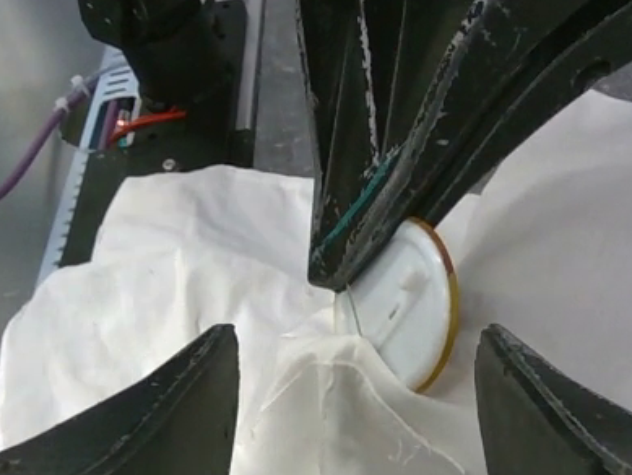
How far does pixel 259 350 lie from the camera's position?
34.1cm

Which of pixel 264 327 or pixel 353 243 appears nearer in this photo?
pixel 353 243

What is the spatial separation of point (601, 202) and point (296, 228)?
16.8 centimetres

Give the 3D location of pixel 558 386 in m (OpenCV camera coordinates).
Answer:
(0.037, 0.023, 0.103)

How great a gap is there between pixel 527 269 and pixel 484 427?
0.721 ft

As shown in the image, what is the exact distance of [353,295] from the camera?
0.579 ft

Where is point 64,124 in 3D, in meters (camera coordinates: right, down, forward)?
(-0.184, -0.083, 0.534)

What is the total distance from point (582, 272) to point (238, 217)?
7.60 inches

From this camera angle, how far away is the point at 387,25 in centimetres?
16.4

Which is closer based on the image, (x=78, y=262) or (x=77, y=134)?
(x=78, y=262)

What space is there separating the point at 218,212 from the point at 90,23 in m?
0.149

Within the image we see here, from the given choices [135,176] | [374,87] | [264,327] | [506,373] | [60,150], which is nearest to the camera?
[506,373]

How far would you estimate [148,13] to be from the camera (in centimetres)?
41.5

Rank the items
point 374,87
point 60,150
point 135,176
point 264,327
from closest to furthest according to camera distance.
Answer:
point 374,87 < point 264,327 < point 135,176 < point 60,150

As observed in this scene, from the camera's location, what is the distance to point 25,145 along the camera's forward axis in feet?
1.736

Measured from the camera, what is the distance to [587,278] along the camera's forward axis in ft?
1.100

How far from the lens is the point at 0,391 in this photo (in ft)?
1.238

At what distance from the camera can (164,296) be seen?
356 millimetres

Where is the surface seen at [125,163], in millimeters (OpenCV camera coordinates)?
(-127, -50, 485)

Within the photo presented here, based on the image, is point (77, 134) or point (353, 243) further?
point (77, 134)

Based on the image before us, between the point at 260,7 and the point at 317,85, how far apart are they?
42.3 cm

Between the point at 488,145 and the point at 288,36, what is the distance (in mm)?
411

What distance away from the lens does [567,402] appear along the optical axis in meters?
0.096
